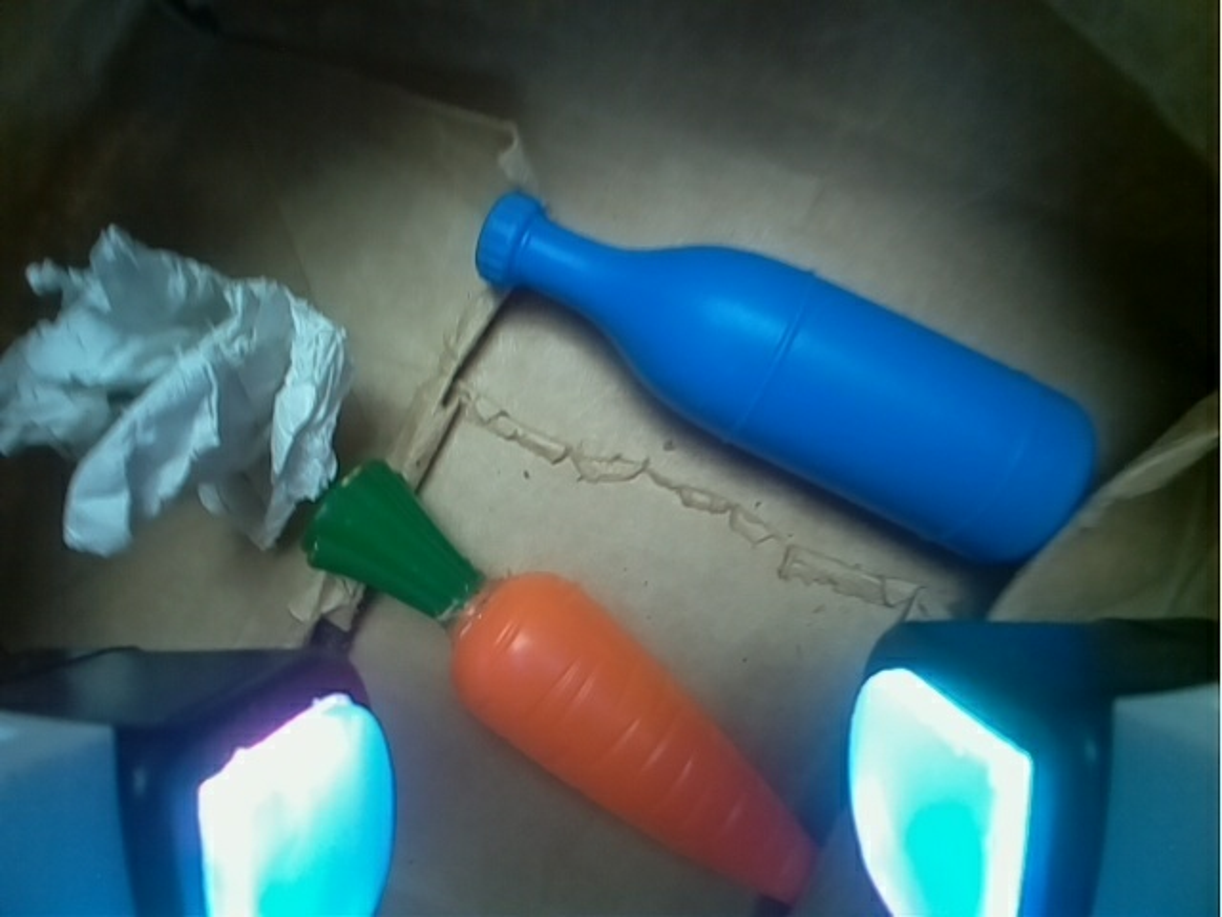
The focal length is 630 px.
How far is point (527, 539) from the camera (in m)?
0.129
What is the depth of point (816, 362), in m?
0.101
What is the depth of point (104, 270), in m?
0.083
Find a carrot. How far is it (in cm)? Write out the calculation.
Location: (545, 667)
Edges: (328, 493), (808, 877)
Apparent size = √((808 - 328)² + (877 - 493)²) = 615 px
True size ≈ 11.2 cm
Depth = focal length × true size / apparent size = 630 × 11.2 / 615 = 11.5 cm
